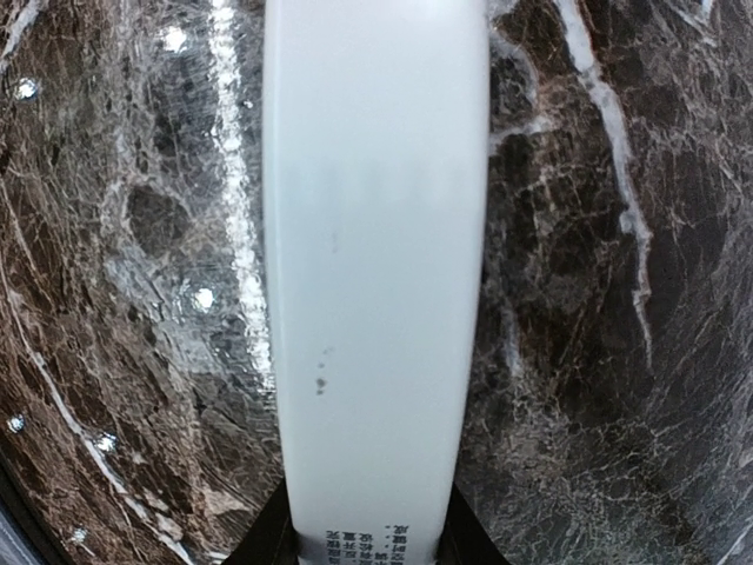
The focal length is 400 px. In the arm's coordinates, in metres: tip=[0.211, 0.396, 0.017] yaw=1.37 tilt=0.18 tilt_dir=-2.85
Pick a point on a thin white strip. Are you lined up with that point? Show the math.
Thin white strip: pixel (633, 224)
Going straight down, the gripper lands at: (368, 480)
Gap right in the picture ≈ 0.055 m
Gap up in the picture ≈ 0.068 m
Picture right, in the arm's axes = (cos(yaw), sin(yaw)) = (cos(1.37), sin(1.37)) = (0.199, 0.980)
Picture up, in the arm's axes = (-sin(yaw), cos(yaw)) = (-0.980, 0.199)
Move = gap right · picture right + gap up · picture up = 0.055 · (0.199, 0.980) + 0.068 · (-0.980, 0.199) = (-0.056, 0.067) m
Goal = tip + move = (0.211, 0.396) + (-0.056, 0.067) = (0.155, 0.463) m
Distance to move = √((-0.056)² + 0.067²) = 0.087 m
Lined up (within 0.02 m)? 0.087 ≥ 0.02, so no
